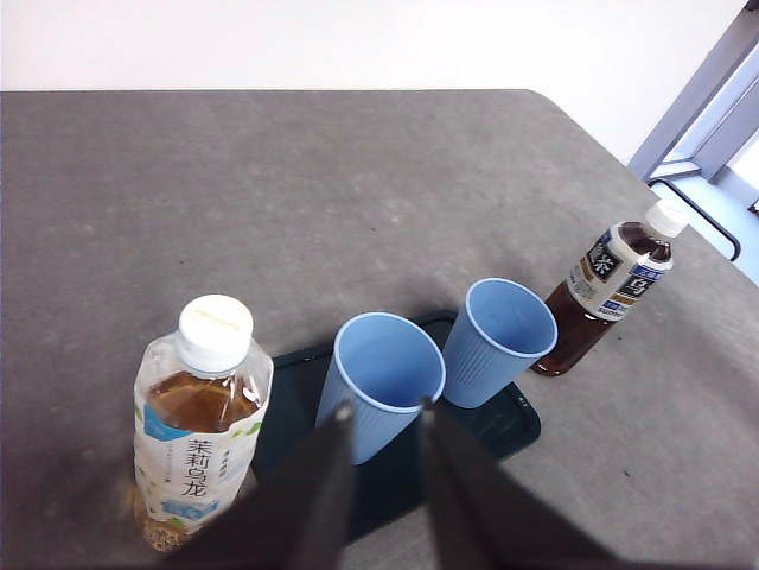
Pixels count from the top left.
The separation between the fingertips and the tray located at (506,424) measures 414 mm.
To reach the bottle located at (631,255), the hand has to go right.
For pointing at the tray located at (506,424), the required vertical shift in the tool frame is down.
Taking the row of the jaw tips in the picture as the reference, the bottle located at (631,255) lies above it.
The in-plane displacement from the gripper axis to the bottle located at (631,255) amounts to 198 mm to the right and 61 mm down.
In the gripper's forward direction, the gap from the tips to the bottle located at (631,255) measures 320 mm.
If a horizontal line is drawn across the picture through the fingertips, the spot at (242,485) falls below it.
